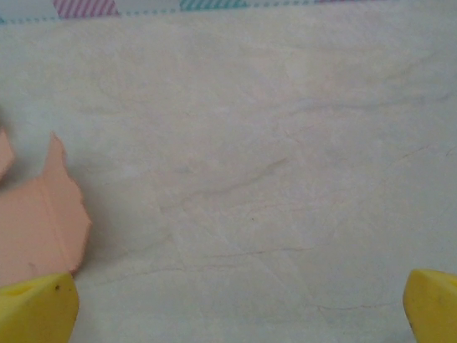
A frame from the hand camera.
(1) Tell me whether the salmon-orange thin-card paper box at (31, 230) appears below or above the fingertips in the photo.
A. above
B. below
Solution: A
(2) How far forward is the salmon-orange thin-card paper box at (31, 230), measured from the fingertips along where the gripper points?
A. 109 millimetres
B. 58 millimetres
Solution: A
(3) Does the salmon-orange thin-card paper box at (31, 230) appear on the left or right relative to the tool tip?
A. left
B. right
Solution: A
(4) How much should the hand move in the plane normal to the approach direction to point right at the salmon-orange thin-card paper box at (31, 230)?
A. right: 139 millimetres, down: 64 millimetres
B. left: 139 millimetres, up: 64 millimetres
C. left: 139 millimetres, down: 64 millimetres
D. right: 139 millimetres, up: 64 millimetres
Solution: C
